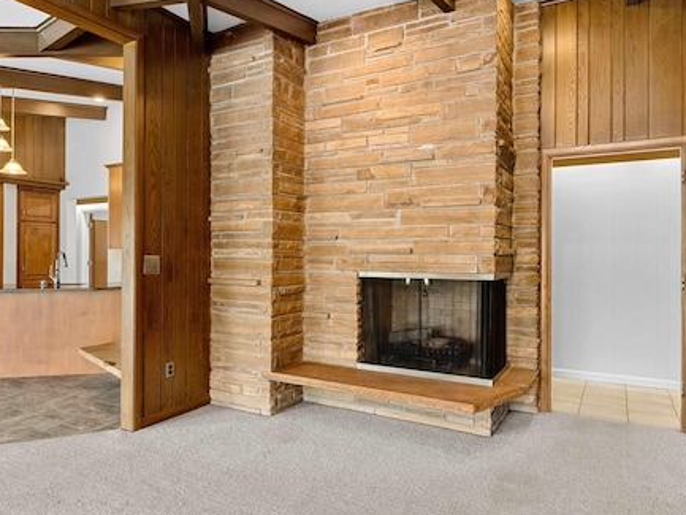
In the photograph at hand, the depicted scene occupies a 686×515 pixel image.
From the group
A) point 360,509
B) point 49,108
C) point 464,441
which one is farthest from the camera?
point 49,108

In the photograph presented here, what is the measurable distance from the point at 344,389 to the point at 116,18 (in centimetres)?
266

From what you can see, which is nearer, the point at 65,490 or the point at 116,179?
the point at 65,490

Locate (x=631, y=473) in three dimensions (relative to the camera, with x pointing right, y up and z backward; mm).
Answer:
(1466, -1094, -2831)

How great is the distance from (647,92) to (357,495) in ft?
9.66

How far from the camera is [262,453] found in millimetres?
3073

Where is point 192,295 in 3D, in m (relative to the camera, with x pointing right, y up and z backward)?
(-1.07, -0.27, -3.90)

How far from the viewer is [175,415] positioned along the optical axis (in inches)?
147

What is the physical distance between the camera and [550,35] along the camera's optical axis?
12.1 feet

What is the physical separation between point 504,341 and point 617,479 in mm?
1144

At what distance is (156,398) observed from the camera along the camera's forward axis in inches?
142

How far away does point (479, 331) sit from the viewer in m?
3.44

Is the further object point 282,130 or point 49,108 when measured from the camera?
point 49,108

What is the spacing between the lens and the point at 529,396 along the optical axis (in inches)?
149

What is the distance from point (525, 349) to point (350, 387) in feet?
4.05

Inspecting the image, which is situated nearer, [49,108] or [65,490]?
[65,490]

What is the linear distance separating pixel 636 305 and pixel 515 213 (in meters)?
1.83

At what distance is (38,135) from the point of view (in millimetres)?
7214

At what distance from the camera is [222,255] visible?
3.98 meters

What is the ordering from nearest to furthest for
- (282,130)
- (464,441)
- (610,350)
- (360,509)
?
(360,509) < (464,441) < (282,130) < (610,350)

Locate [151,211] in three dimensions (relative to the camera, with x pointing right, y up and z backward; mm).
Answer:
(-1251, 302, -3551)

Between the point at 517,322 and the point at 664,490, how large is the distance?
1335mm

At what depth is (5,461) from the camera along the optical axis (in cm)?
293
